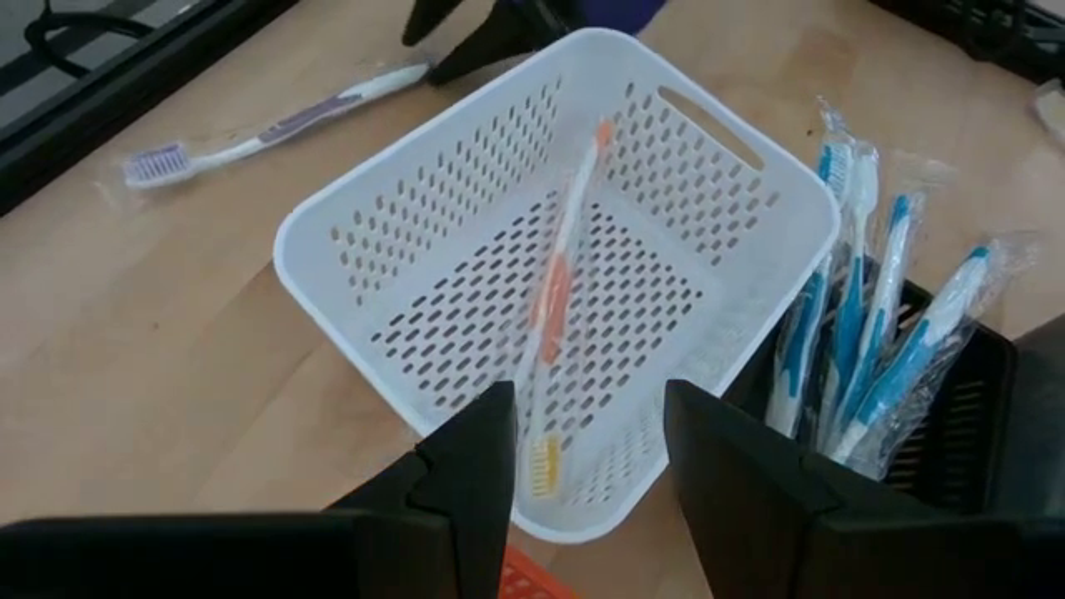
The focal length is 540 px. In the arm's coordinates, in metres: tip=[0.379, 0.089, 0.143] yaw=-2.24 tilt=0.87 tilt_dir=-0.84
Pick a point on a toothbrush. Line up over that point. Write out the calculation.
Toothbrush: pixel (160, 167)
Spot straight below the gripper: (496, 506)
Error right in the picture ≈ -0.174 m
Error up in the picture ≈ 0.148 m
Picture right, in the arm's axes = (cos(yaw), sin(yaw)) = (cos(-2.24), sin(-2.24)) = (-0.620, -0.784)
Picture up, in the arm's axes = (-sin(yaw), cos(yaw)) = (0.784, -0.620)
Move = error right × picture right + error up × picture up = -0.174 × (-0.620, -0.784) + 0.148 × (0.784, -0.620) = (0.224, 0.045) m
New position = tip + move = (0.379, 0.089) + (0.224, 0.045) = (0.603, 0.134) m
Length of the move = √(0.224² + 0.045²) = 0.228 m
Lined up to begin with (within 0.02 m)? 0.228 ≥ 0.02, so no
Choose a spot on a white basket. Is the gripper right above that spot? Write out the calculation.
White basket: pixel (411, 248)
Spot straight below the gripper: (496, 506)
Error right in the picture ≈ -0.049 m
Error up in the picture ≈ 0.108 m
Picture right, in the arm's axes = (cos(yaw), sin(yaw)) = (cos(-2.24), sin(-2.24)) = (-0.620, -0.784)
Picture up, in the arm's axes = (-sin(yaw), cos(yaw)) = (0.784, -0.620)
Move = error right × picture right + error up × picture up = -0.049 × (-0.620, -0.784) + 0.108 × (0.784, -0.620) = (0.115, -0.029) m
New position = tip + move = (0.379, 0.089) + (0.115, -0.029) = (0.494, 0.060) m
Length of the move = √(0.115² + (-0.029)²) = 0.119 m
Lined up (within 0.02 m)? 0.119 ≥ 0.02, so no
